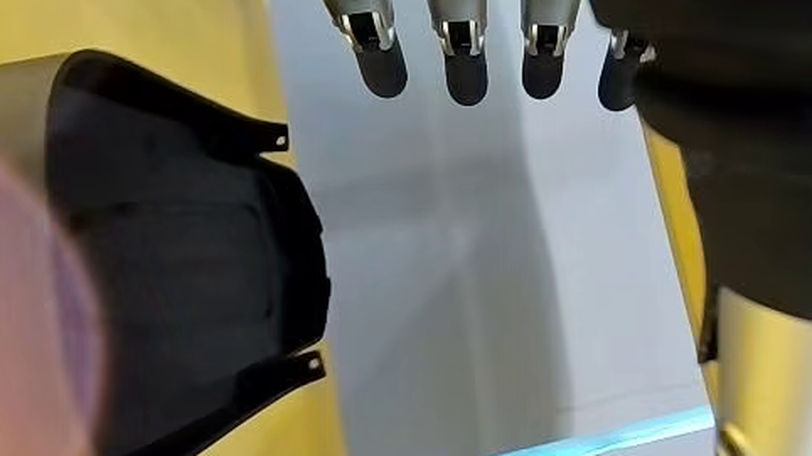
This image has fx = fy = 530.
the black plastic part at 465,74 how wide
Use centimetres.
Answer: 1.5 cm
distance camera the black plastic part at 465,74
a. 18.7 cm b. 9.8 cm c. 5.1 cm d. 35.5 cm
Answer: a
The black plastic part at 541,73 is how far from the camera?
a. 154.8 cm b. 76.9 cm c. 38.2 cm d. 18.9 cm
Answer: d
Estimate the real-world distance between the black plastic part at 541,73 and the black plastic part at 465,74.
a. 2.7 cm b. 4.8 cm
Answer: a
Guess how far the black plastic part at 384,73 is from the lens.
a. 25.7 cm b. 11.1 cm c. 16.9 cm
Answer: c
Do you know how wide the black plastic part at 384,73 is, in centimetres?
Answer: 1.4 cm
